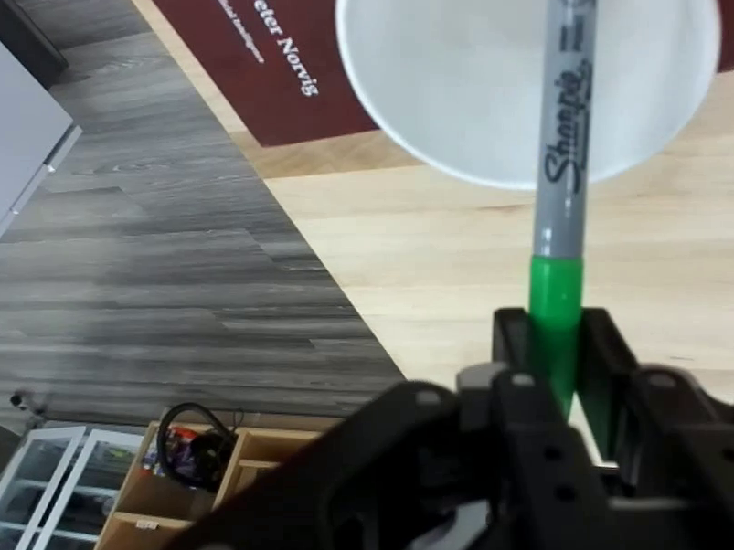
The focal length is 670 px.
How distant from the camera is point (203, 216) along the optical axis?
7.802ft

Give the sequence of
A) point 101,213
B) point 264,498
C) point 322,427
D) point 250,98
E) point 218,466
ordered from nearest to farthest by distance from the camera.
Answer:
point 264,498 < point 250,98 < point 101,213 < point 322,427 < point 218,466

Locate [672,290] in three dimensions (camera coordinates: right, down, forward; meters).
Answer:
(0.215, 0.011, 0.454)

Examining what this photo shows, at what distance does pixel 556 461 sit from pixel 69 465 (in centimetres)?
625.7

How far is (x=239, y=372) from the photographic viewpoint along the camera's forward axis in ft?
11.784

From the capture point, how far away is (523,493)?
8.7 cm

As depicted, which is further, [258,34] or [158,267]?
[158,267]

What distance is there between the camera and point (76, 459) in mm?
5668

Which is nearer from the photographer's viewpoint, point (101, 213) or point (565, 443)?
point (565, 443)

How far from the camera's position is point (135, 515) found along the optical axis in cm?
450.1

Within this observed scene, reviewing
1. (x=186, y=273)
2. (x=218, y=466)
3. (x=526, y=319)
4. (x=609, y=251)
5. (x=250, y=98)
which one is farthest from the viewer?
(x=218, y=466)

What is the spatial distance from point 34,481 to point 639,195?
21.353 feet

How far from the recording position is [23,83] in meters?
1.772

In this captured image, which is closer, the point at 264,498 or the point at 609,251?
the point at 264,498

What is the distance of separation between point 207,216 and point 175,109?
508 millimetres

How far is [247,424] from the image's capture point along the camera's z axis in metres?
4.287

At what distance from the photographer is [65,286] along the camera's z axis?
3178 mm

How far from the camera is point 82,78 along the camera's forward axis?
1926 mm

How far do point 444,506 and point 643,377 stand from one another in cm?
4.5

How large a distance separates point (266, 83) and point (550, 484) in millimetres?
293

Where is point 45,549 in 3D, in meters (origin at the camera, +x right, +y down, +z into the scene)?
(-2.451, 2.113, 5.403)

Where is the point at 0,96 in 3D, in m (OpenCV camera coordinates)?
(-0.872, -0.428, 1.715)

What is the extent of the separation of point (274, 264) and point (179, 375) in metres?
1.616
